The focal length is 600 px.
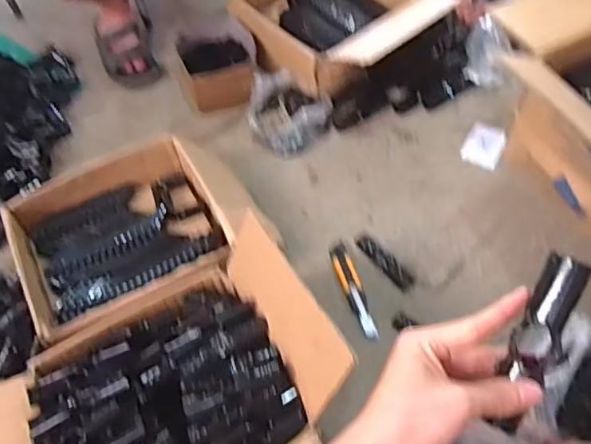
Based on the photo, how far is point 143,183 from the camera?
110.0cm

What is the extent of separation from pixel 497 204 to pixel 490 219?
33 millimetres

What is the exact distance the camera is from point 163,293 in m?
0.906

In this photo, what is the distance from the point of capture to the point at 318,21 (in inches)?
51.62

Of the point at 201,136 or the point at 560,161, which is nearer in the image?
the point at 560,161

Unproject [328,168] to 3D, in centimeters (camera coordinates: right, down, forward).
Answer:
(6.7, -10.6, 120.2)

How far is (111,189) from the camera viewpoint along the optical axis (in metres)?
1.104

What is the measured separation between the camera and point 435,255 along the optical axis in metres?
1.055

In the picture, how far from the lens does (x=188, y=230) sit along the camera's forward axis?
1052 millimetres

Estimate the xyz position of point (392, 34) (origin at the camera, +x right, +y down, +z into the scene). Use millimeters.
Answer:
(185, -356, 1142)

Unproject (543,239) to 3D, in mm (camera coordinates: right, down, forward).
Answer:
(444, 31, 1071)

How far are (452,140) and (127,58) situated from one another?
0.751 metres

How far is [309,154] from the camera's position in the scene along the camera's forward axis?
1.225m

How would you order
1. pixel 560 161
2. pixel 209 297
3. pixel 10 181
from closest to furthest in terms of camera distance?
pixel 209 297, pixel 560 161, pixel 10 181

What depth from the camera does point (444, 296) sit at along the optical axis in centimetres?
100.4

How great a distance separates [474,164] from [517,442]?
0.557m

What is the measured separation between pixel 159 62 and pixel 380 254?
70.0 centimetres

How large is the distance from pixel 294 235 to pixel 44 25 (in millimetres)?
914

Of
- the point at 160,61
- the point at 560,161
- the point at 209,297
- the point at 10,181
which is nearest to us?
the point at 209,297

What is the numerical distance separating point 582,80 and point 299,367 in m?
0.666

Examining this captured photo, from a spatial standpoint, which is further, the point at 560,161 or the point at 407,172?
the point at 407,172

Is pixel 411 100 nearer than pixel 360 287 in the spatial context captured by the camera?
No

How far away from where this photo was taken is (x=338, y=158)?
121.7 cm
